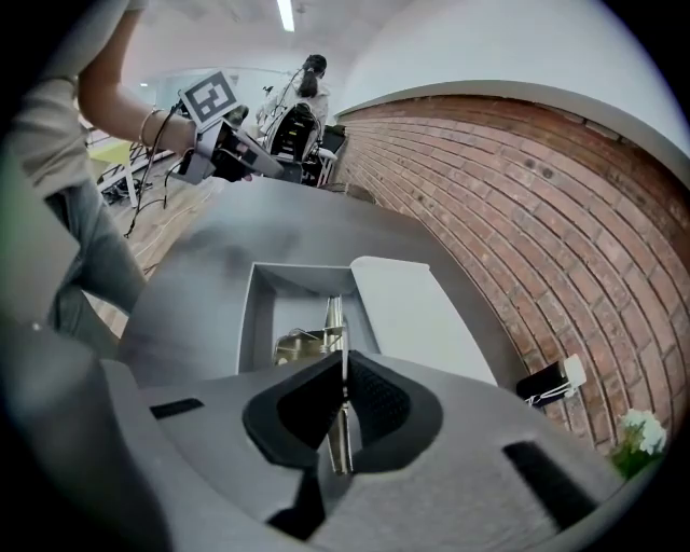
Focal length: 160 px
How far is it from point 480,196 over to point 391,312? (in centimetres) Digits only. 63.6
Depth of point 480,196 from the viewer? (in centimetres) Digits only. 47.6
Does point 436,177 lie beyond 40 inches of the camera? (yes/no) no
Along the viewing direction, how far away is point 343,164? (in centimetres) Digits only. 209.5
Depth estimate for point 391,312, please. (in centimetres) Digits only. 16.3
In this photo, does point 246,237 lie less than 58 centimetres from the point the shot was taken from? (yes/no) yes
